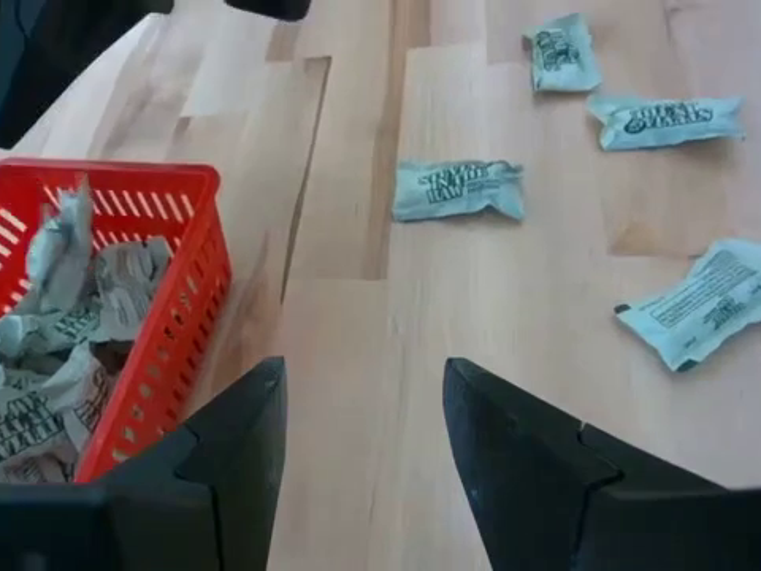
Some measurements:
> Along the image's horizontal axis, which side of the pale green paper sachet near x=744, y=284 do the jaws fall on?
left
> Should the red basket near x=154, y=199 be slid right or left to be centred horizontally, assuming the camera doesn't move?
right
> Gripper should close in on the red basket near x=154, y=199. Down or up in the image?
up
